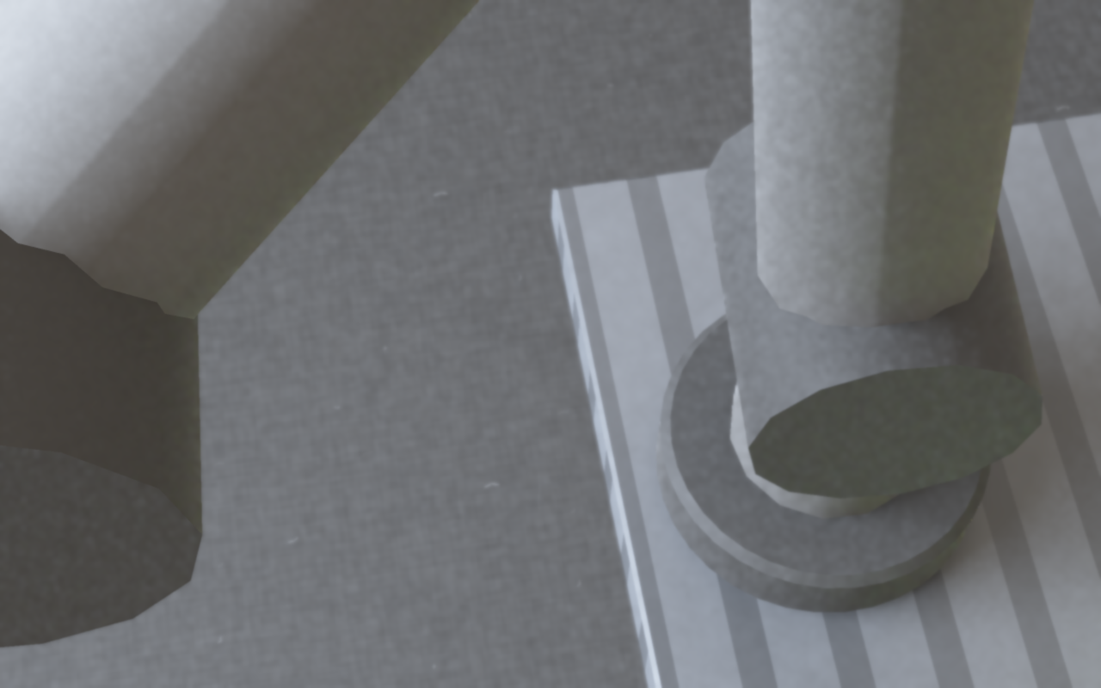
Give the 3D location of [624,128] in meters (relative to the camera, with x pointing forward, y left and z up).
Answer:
(1.862, -0.068, 0.198)

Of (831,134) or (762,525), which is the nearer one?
(831,134)

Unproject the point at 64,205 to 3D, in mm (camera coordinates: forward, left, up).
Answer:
(375, 90, 26)

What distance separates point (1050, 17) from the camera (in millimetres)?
1930

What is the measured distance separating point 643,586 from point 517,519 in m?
0.836

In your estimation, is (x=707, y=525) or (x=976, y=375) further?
(x=707, y=525)

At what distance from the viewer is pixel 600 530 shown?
1670 millimetres

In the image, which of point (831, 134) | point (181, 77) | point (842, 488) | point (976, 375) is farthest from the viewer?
point (842, 488)

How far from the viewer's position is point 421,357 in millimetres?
1744

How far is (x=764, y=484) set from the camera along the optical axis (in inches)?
32.26

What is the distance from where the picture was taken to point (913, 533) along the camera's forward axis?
81.6 centimetres

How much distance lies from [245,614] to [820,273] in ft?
3.467

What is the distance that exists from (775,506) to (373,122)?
43.45 inches

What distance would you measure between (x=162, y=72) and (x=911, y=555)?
511 mm

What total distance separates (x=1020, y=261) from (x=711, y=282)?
14.1cm

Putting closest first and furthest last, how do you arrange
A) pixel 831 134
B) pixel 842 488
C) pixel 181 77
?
pixel 181 77, pixel 831 134, pixel 842 488

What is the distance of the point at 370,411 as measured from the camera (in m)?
1.719

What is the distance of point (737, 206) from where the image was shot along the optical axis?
2.397 feet

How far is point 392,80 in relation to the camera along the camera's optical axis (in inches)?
15.63

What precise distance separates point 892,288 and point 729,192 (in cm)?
10.1

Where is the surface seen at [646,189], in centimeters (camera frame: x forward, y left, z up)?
(93.5, -4.4, 7.1)

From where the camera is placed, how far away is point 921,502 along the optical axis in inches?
32.39

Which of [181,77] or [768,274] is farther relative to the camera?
[768,274]
